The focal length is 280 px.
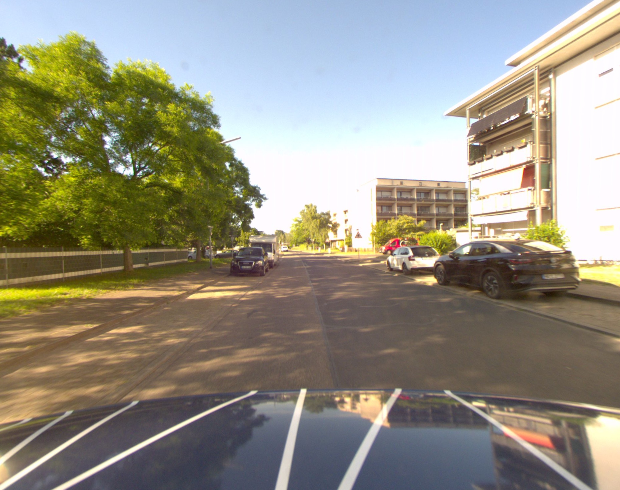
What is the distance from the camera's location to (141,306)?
304 inches

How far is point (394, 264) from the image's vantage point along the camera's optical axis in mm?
15448

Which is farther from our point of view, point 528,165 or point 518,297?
point 528,165

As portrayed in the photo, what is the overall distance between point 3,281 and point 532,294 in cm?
1701

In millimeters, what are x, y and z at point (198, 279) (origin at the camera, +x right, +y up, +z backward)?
(-5620, -1723, -13867)

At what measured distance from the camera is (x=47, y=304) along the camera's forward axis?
7.30 m

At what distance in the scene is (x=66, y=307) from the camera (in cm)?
740

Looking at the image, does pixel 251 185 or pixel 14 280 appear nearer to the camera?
pixel 14 280

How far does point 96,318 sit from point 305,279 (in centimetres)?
867

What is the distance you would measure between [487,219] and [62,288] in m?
24.4

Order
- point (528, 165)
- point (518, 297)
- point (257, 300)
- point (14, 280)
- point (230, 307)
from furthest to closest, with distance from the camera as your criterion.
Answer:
point (528, 165) → point (14, 280) → point (257, 300) → point (230, 307) → point (518, 297)

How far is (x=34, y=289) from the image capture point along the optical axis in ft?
34.9

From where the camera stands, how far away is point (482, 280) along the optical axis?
7.94m

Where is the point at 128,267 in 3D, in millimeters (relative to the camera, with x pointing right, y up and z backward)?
(-9327, -1148, -14135)

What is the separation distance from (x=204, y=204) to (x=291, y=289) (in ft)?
19.3

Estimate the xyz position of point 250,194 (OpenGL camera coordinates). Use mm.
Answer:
(-4993, 4162, -23303)

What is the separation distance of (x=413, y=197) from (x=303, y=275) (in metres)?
44.0

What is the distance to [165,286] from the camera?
11.4 meters

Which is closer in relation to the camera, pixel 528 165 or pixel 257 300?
pixel 257 300

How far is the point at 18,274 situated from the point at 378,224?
139 feet

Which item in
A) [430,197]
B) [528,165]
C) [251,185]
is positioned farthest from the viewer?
[430,197]

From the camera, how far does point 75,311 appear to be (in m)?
6.99

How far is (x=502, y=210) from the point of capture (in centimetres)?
1882
